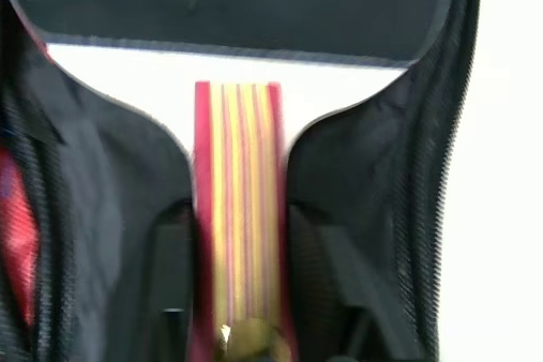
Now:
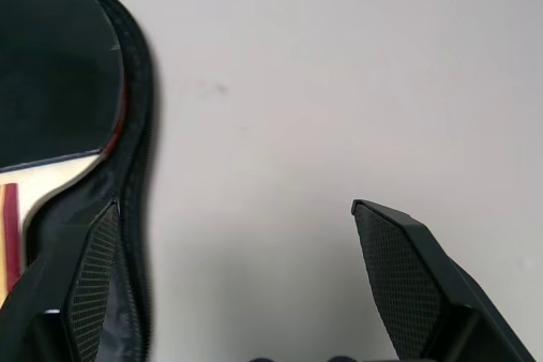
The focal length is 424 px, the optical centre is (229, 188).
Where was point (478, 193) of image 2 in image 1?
out of view
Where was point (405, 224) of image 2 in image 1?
on the gripper
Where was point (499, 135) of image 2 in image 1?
out of view
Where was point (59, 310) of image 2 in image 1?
on the gripper
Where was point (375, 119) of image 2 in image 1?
out of view
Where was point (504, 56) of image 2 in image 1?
out of view
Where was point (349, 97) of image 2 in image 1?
out of view
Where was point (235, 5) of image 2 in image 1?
out of view
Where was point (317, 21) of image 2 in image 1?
out of view
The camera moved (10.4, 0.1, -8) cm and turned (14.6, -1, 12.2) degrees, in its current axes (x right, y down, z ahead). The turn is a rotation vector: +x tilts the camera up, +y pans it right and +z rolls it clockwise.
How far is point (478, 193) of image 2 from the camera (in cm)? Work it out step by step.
Same point in image 1: out of view, so can't triangulate
Depth by eye ≈ 22.7 cm
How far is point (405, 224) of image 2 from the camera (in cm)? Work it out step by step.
Same point in image 1: it moves with the camera, so can't triangulate
Depth by eye ≈ 10.7 cm
